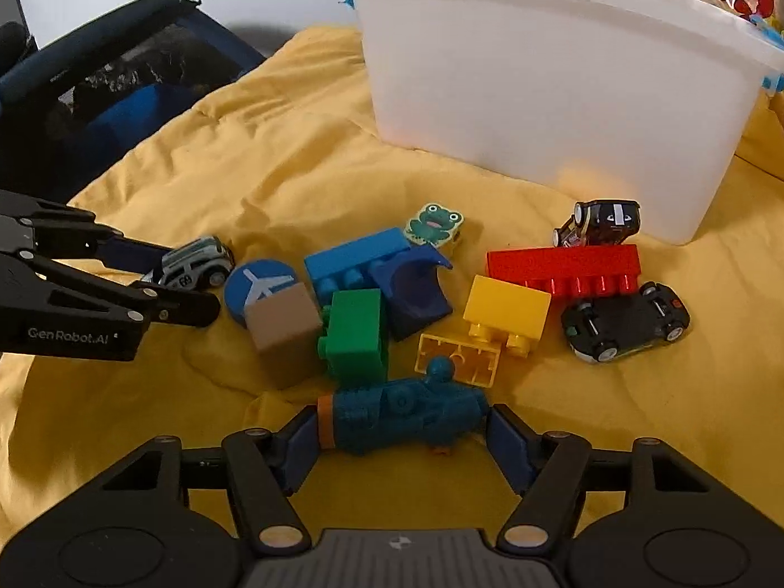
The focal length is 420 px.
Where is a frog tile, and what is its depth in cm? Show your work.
Pixel: (434, 221)
Endpoints: (413, 218), (459, 236)
Size in pixels = √((459 − 413)² + (236 − 218)²) = 49 px
Actual size ≈ 2.6 cm
Depth = focal length × actual size / size in pixels = 420 × 2.6 / 49 = 22.3 cm
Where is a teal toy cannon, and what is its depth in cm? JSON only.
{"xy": [406, 412], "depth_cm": 14.6}
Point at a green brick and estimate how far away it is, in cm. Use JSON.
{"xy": [356, 339], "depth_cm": 15.4}
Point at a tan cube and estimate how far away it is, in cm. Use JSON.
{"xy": [286, 328], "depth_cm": 16.2}
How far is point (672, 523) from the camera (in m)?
0.053
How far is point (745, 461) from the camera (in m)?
0.129
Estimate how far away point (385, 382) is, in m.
0.164
